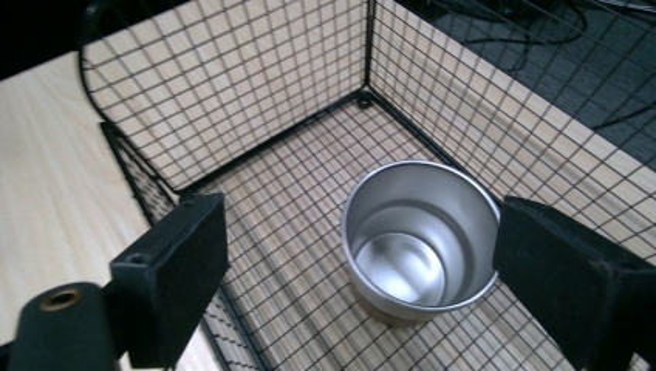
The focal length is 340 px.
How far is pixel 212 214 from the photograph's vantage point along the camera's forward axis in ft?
0.274

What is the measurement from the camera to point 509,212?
0.287 ft

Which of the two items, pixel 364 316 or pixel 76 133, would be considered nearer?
pixel 364 316

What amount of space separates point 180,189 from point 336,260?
5.68 inches

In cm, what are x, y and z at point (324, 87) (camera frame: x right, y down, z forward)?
(-0.3, -9.8, 33.7)

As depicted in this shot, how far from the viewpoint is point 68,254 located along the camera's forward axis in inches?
10.27

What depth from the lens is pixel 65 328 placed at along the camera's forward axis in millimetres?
49

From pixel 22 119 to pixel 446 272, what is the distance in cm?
41.9

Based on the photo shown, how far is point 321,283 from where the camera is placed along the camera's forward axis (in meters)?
0.239

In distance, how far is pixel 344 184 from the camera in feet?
0.917

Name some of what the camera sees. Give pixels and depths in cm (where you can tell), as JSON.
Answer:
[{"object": "black wire-mesh basket", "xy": [256, 93]}, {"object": "shiny brushed-metal cup", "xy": [420, 238], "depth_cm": 23.2}]

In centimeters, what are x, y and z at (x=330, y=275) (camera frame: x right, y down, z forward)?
(0.2, 6.5, 24.1)

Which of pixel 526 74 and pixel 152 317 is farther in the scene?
pixel 526 74

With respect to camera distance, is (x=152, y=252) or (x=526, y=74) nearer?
(x=152, y=252)

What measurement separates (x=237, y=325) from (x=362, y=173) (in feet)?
0.489

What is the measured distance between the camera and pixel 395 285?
8.98 inches

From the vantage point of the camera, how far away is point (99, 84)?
0.356 m

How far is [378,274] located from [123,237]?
0.661 ft
